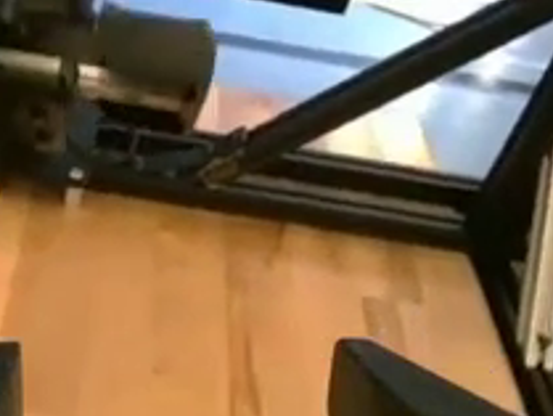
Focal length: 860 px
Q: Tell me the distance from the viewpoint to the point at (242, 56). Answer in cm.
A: 253.8 centimetres
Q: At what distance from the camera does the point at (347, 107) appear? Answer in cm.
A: 60.1 centimetres
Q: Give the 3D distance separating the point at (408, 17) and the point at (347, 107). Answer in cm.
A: 257.0 centimetres
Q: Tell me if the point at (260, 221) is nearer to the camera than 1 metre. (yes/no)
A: yes
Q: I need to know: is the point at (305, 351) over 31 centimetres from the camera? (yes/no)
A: yes
